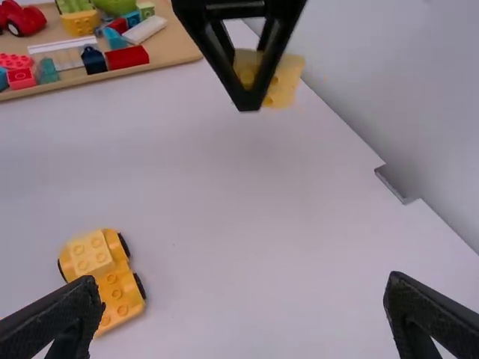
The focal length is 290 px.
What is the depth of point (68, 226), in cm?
32.0
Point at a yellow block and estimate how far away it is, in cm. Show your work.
Position in the image: (78, 24)
Edges: (63, 26), (100, 20)
Size in pixels = √((100 − 63)² + (26 − 20)²) = 37 px
Actual size ≈ 6.3 cm
Depth = focal length × actual size ÷ size in pixels = 290 × 6.3 ÷ 37 = 49.4 cm
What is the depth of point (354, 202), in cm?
38.0
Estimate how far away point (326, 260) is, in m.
0.328
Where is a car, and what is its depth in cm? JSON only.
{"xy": [24, 22], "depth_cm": 49.7}
